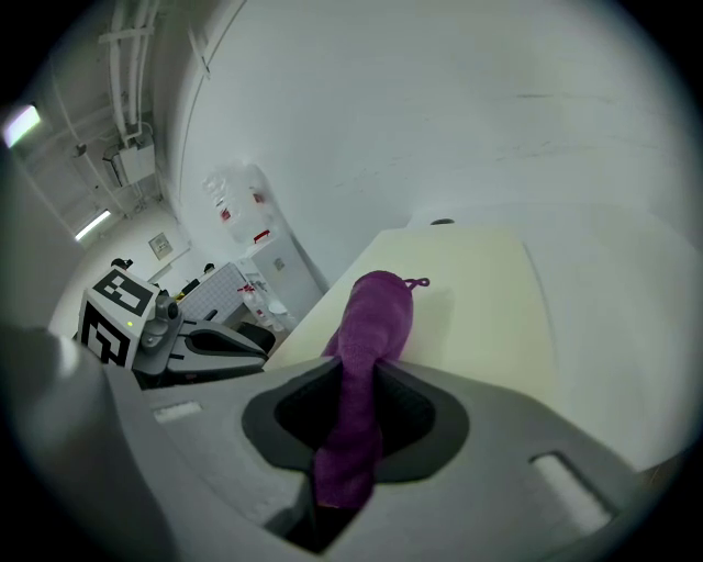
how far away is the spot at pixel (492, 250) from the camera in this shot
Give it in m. 0.176 meters, roughly.
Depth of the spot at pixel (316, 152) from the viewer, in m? Depth: 0.578 meters.
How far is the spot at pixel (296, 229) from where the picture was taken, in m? Close to 0.942 meters.
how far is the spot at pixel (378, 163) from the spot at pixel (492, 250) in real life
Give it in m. approx 0.500 meters
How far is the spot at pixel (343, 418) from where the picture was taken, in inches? I'd say 3.5 inches.
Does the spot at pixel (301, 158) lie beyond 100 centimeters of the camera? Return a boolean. False
